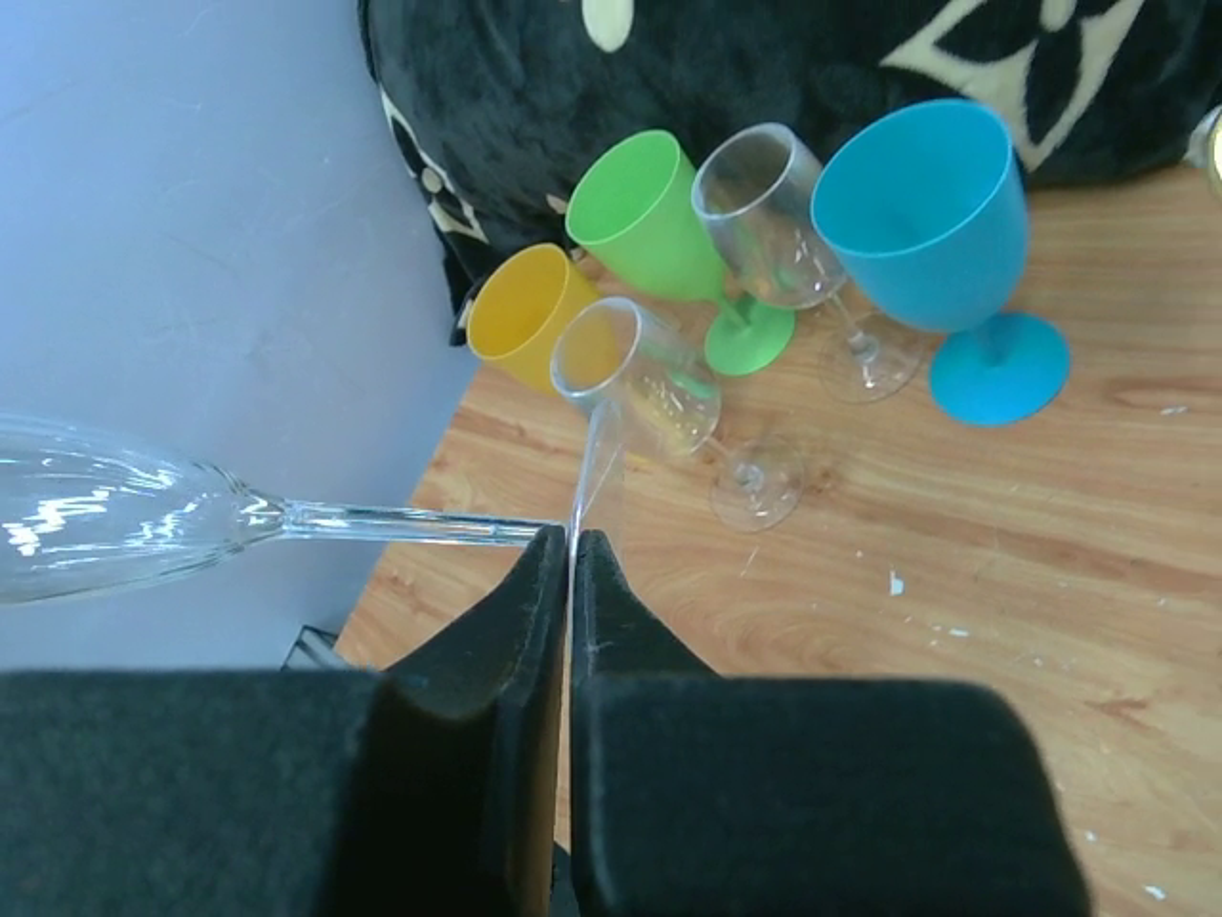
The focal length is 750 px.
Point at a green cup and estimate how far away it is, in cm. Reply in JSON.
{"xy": [655, 262], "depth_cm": 44.6}
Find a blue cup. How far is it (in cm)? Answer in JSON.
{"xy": [919, 205], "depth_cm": 36.4}
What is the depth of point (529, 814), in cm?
6.8
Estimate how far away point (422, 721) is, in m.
0.04
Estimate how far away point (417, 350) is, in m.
0.78
